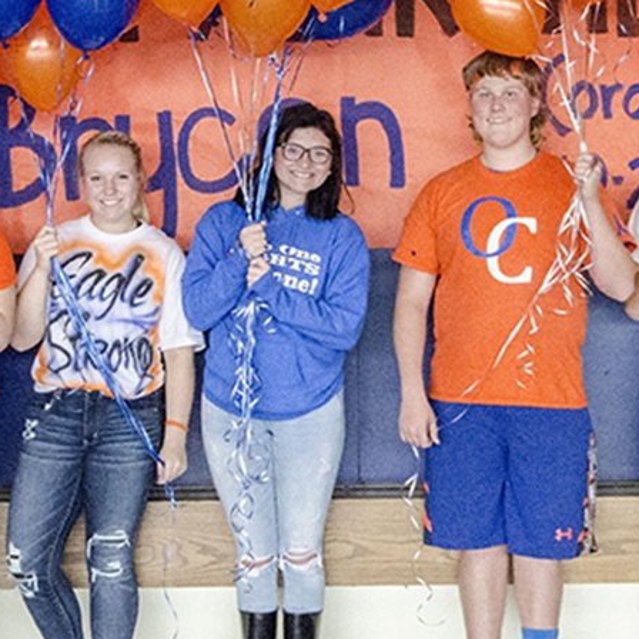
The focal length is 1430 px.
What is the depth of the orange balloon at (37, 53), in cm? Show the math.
Edges: (8, 41), (66, 98)
True span ≈ 18.2 cm
Span in pixels = √((66 − 8)² + (98 − 41)²) = 81 px
Distance = focal length × true span ÷ span in pixels = 1430 × 18.2 ÷ 81 = 321.3 cm
